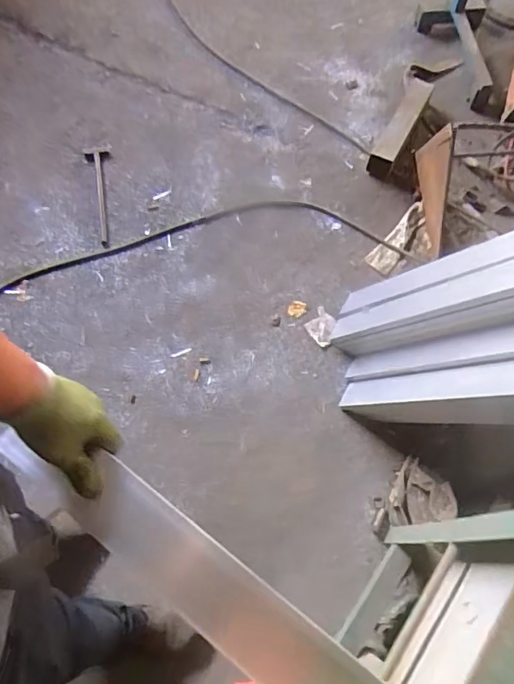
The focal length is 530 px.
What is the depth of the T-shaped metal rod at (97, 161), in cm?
169.7
